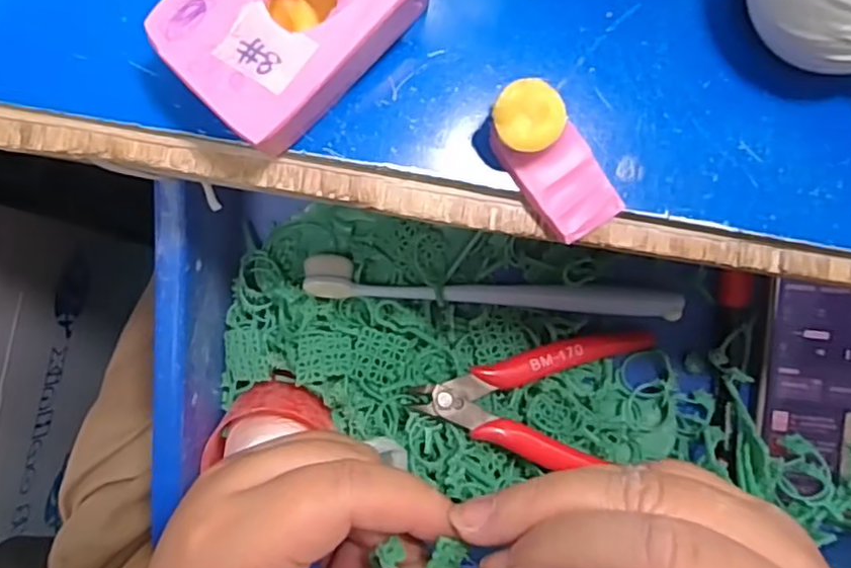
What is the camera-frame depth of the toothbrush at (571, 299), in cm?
31.5
